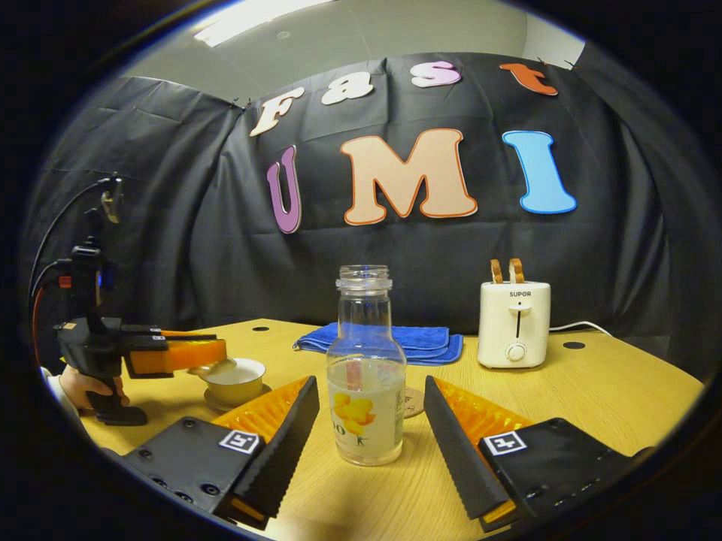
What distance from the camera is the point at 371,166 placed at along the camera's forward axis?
2.227ft

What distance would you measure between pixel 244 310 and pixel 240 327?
249mm

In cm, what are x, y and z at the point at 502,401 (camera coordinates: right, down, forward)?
(18.8, 20.3, 23.9)

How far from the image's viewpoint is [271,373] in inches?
15.21

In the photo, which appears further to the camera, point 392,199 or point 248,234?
point 248,234

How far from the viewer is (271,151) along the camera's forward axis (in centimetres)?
91.4

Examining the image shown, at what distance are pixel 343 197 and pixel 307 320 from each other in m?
0.500

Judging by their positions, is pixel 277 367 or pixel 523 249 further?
pixel 523 249

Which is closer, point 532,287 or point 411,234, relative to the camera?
point 532,287

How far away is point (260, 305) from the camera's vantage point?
94.6cm

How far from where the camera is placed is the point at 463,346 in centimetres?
50.3

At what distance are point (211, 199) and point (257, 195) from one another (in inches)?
14.40

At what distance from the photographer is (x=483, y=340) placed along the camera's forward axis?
1.196 ft

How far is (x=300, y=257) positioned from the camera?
832 mm

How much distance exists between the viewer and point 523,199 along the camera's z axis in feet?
1.643

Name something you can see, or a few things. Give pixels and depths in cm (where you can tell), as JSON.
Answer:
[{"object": "white toaster", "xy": [514, 323], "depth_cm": 32.5}, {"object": "capless water bottle", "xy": [366, 376]}, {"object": "uncovered teacup", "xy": [236, 379], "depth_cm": 24.6}]

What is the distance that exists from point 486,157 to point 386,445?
73.0cm

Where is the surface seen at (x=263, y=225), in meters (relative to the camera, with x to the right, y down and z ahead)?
(-0.405, -0.210, 0.923)
